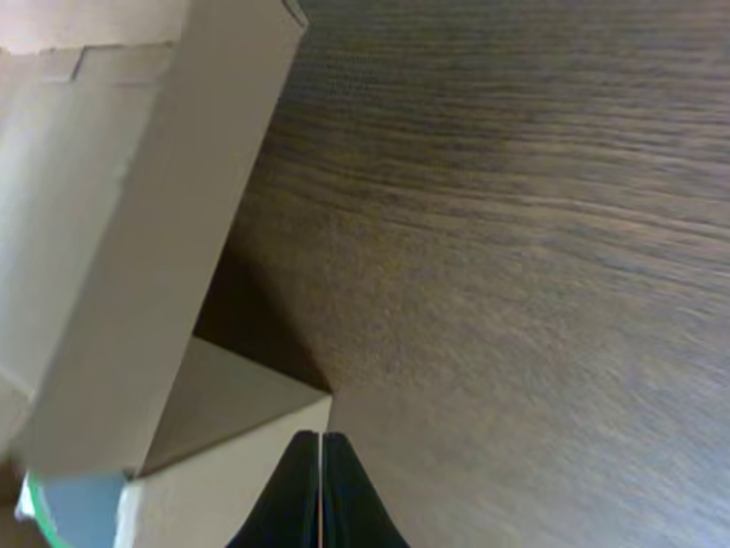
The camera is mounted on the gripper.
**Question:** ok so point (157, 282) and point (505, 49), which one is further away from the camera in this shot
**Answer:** point (505, 49)

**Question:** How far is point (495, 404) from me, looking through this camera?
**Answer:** around 0.179 m

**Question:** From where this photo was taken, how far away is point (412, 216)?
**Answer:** around 0.190 m

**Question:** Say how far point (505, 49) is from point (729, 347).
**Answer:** around 0.114 m

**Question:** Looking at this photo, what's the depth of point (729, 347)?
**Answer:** around 0.146 m

